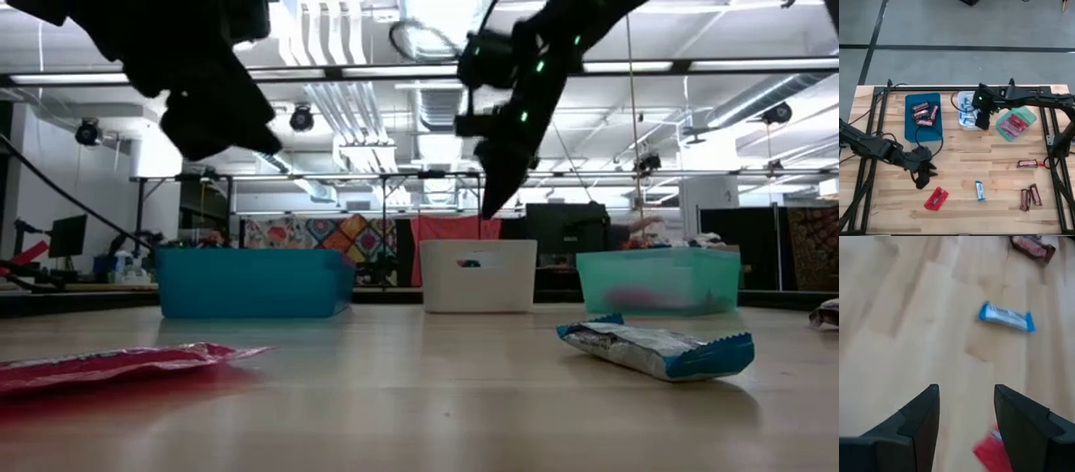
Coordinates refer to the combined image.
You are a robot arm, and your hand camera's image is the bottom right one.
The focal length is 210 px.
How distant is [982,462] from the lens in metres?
0.219

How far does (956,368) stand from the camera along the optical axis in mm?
261

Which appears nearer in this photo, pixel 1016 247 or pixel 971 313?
pixel 971 313

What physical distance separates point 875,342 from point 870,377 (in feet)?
0.142

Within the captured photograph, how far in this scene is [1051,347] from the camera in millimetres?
334

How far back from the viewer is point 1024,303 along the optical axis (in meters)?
0.362

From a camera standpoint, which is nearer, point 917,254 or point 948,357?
point 948,357

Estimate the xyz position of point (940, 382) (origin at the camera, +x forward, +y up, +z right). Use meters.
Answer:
(0.245, -0.033, -0.020)

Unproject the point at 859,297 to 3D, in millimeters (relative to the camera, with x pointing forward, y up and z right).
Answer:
(260, 71, -122)

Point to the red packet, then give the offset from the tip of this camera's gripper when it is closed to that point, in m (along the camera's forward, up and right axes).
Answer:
[989,449], offset (0.116, -0.081, 0.029)

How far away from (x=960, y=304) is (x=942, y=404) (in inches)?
5.95

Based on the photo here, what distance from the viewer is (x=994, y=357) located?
0.945ft

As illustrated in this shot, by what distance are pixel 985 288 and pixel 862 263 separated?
0.186 m

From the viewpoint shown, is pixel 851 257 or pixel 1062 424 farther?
pixel 851 257

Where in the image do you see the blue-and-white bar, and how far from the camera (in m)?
(1007, 317), 0.311 m

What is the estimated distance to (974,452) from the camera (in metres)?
0.222

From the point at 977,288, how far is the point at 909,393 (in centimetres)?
20.2

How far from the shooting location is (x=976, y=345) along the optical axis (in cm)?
28.8

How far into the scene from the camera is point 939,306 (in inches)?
11.68
